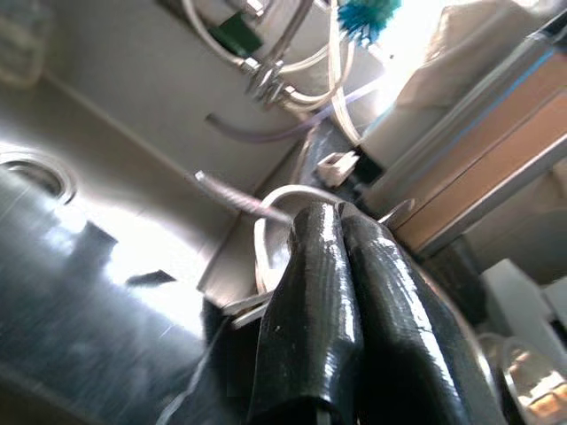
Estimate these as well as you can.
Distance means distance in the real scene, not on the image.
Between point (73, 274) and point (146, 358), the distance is 4.9 cm.
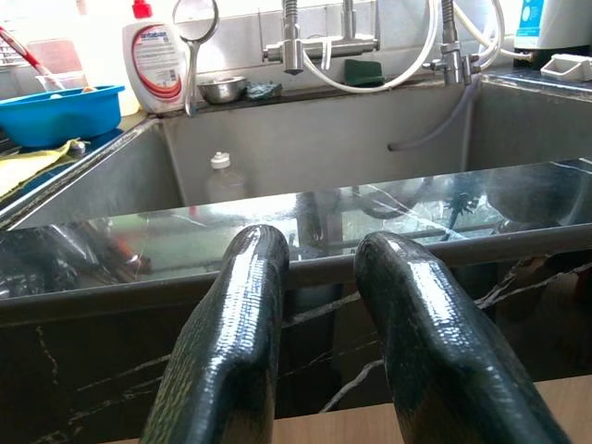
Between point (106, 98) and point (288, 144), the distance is 27.8 cm.
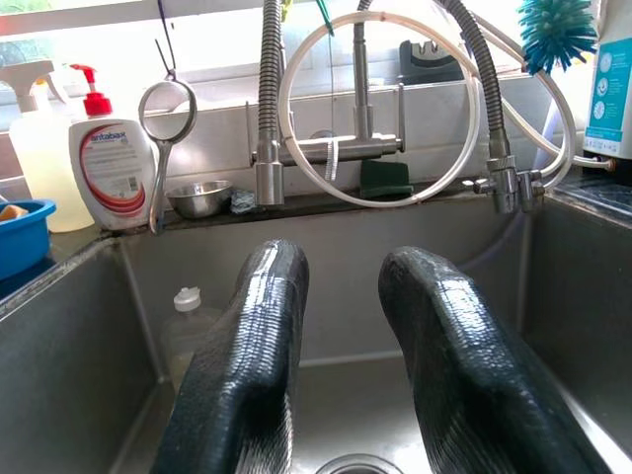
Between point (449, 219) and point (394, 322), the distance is 42.0 cm.
